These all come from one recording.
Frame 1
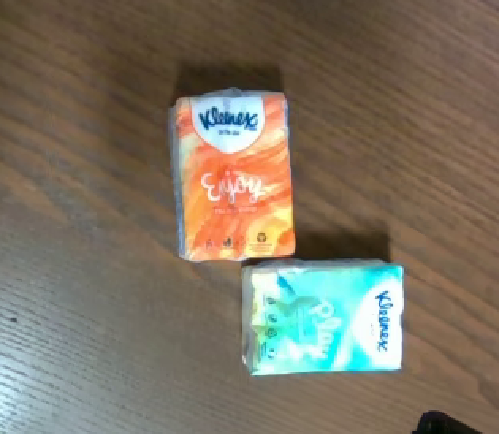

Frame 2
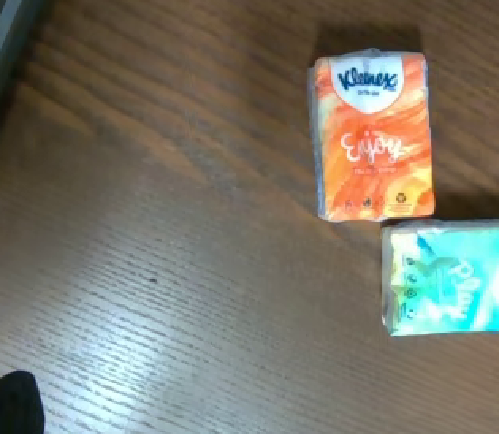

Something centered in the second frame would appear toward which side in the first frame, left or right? left
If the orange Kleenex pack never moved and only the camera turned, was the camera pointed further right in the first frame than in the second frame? yes
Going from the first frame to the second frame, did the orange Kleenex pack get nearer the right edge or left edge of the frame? right edge
